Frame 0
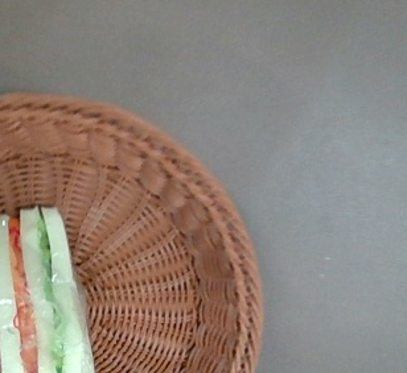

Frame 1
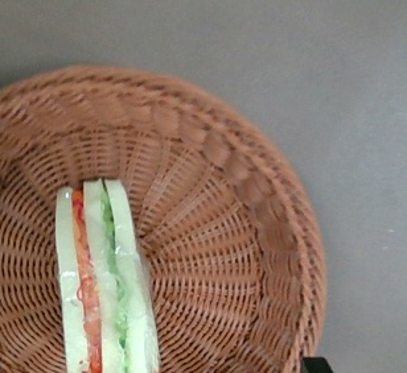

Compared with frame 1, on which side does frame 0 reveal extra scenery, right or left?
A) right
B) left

A

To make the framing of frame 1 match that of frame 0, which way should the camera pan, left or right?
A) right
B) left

A

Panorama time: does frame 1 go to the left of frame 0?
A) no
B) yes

B

